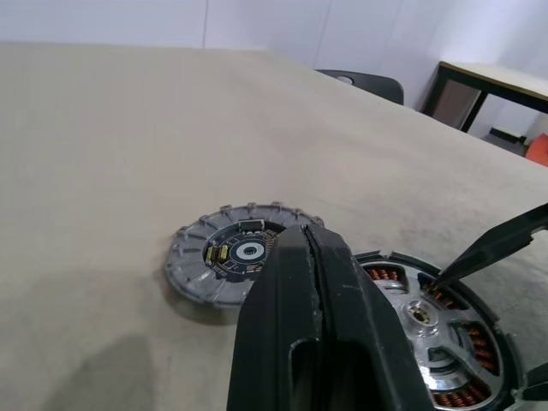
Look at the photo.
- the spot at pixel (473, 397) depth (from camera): 13.9 centimeters
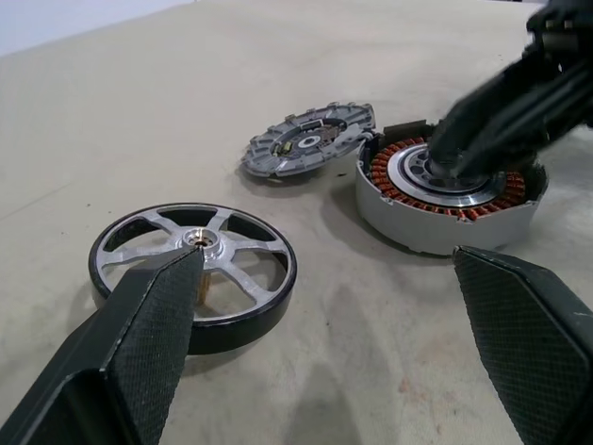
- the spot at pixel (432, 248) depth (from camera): 17.5 centimeters
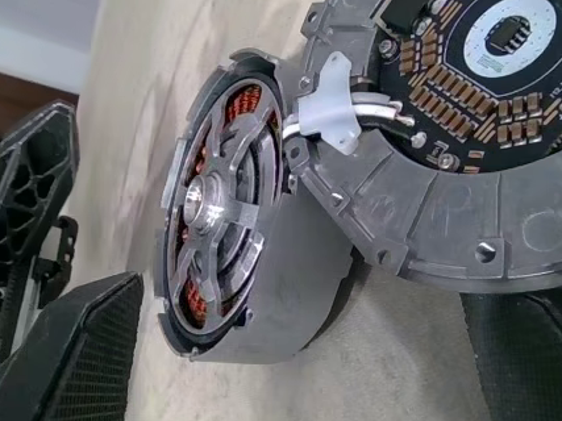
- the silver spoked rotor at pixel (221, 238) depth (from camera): 13.8 centimeters
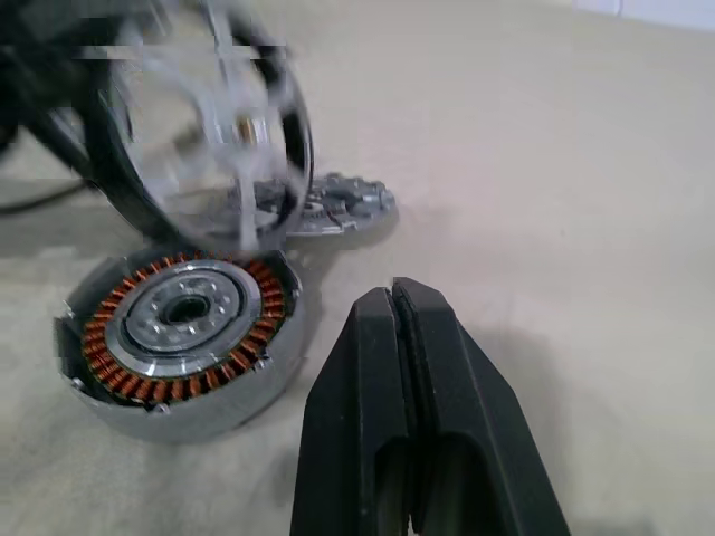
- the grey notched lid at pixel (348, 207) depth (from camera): 19.2 centimeters
